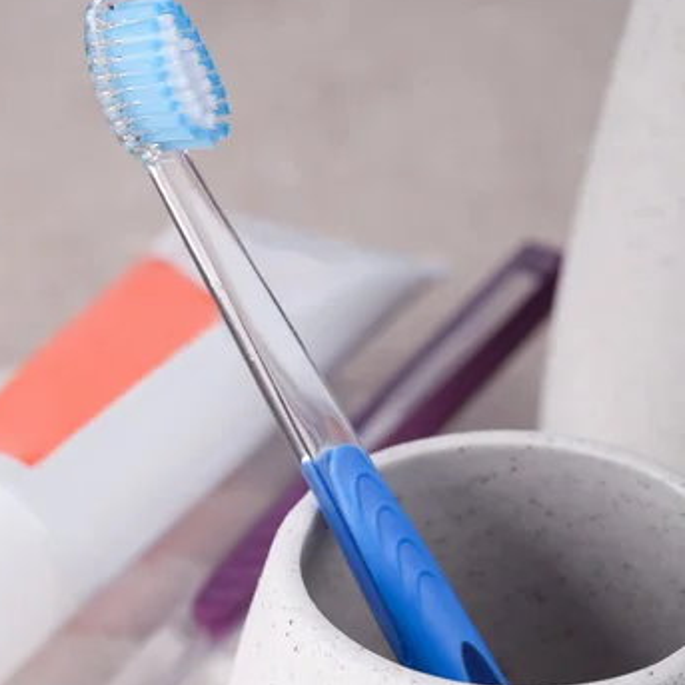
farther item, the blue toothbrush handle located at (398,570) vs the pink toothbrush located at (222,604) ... The pink toothbrush
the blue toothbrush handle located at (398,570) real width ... 1.2 centimeters
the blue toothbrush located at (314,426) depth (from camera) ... 41.2 centimeters
